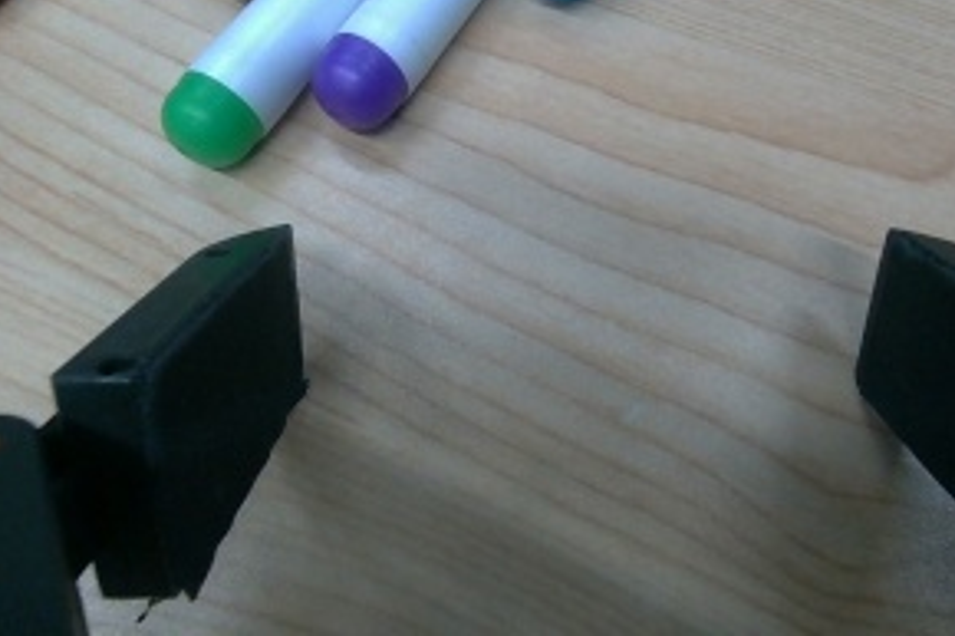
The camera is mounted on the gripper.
> If the image were flipped horizontally, which would be further left, the purple cap at (357, 80) or the green-capped marker at (212, 123)?
the purple cap
> If the purple cap at (357, 80) and the green-capped marker at (212, 123) swapped places, on which side of the purple cap at (357, 80) would the green-capped marker at (212, 123) then be in the image, right or left?
right
